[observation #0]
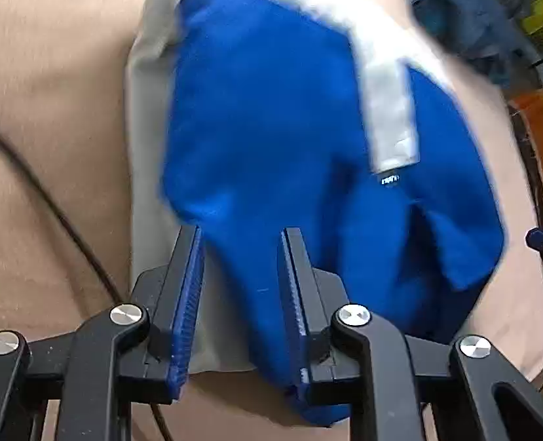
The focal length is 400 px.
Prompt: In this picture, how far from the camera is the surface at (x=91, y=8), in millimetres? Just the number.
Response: 206

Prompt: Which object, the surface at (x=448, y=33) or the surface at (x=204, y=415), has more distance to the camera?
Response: surface at (x=448, y=33)

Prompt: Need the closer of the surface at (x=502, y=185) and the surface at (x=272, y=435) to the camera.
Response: surface at (x=272, y=435)

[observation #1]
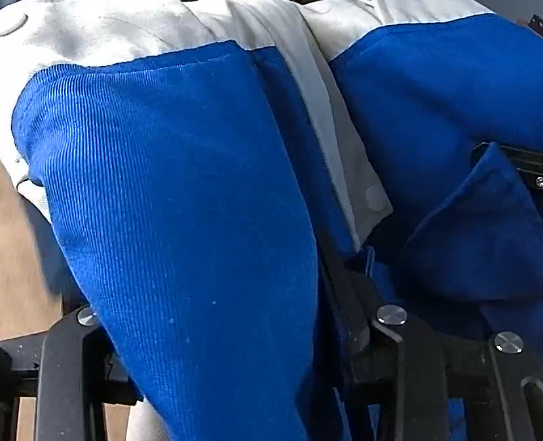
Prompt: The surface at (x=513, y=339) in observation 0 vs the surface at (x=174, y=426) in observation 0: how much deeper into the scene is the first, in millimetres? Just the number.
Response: 270

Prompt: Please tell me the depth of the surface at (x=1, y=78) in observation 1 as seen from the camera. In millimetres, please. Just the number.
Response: 87

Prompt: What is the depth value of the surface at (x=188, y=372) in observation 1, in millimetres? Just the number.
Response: 71

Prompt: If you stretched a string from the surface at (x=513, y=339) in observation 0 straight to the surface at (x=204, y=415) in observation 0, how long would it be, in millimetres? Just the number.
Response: 453

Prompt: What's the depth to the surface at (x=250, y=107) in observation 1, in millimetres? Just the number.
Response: 106

